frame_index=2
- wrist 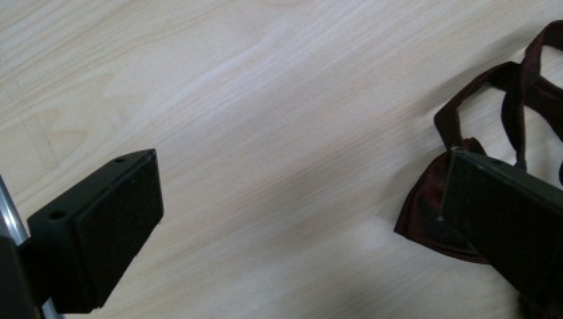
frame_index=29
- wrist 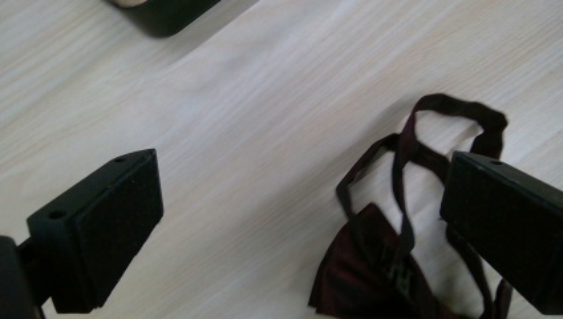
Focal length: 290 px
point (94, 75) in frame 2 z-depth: 164 millimetres
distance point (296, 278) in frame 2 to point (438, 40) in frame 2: 141 millimetres
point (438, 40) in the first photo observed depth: 144 millimetres
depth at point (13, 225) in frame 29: 162 millimetres
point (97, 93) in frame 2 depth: 164 millimetres
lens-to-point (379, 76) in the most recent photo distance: 156 millimetres
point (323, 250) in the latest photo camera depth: 152 millimetres
